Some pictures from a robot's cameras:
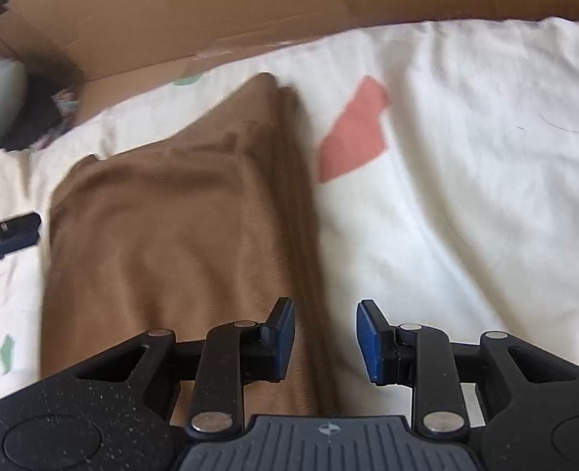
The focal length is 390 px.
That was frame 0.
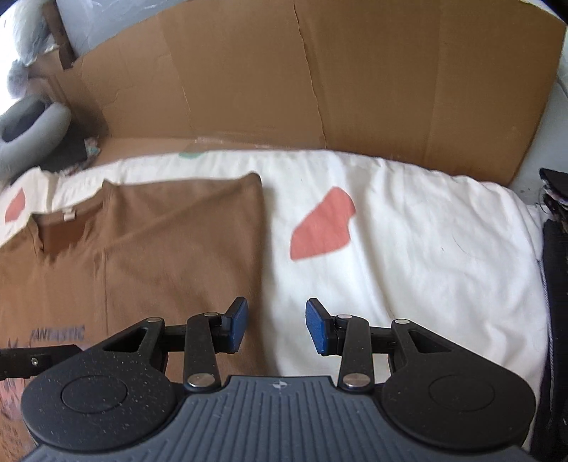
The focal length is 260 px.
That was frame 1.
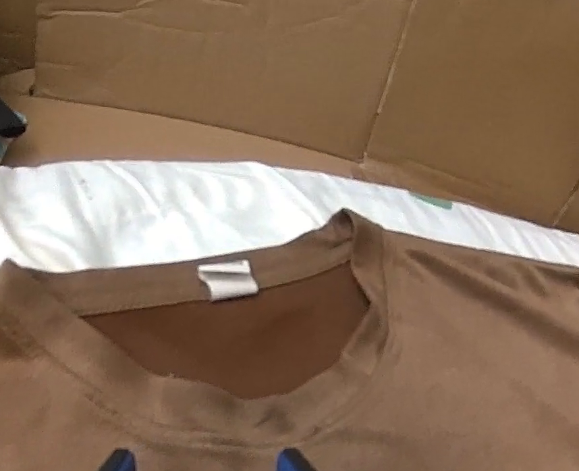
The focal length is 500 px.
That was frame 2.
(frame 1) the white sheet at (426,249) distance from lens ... 180 millimetres
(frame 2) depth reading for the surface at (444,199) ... 394 millimetres
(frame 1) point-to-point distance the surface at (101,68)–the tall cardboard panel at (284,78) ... 368 millimetres
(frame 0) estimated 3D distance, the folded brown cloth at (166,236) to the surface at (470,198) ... 195 millimetres
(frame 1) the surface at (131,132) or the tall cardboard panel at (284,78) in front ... the tall cardboard panel at (284,78)
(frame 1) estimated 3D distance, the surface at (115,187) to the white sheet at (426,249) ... 336 millimetres
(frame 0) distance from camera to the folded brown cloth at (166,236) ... 266 millimetres
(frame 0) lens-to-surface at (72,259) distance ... 316 millimetres
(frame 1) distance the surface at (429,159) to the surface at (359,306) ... 180 millimetres
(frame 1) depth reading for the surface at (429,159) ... 239 millimetres
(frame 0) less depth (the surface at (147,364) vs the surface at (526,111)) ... the surface at (147,364)
